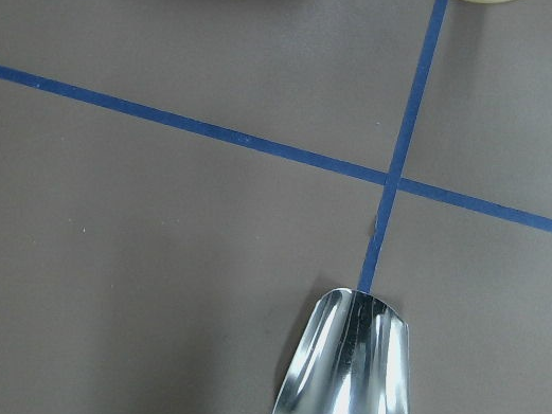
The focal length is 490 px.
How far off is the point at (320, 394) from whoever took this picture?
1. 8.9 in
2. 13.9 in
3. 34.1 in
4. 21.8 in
2
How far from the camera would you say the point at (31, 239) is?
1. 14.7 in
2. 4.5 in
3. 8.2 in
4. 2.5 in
1
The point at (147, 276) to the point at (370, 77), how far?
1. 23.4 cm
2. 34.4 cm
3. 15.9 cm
1
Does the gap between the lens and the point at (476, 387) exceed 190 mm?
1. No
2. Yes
2
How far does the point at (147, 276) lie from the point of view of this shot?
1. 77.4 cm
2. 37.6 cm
2
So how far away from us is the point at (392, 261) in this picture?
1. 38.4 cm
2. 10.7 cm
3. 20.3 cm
1
